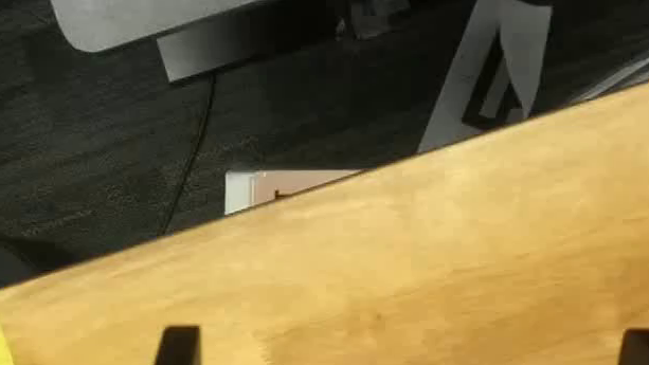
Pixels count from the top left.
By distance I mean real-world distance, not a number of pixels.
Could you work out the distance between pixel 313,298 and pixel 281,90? They're about 30.9in apart.
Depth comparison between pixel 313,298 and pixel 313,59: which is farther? Probably pixel 313,59.
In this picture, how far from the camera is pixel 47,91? About 47.1in.
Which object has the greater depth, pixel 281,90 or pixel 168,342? Pixel 281,90 is more distant.
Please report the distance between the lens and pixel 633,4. Maybe 49.5in.
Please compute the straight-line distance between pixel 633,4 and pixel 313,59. ~19.3in
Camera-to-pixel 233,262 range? 18.3in, roughly.
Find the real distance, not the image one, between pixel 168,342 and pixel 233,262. ~12.8in
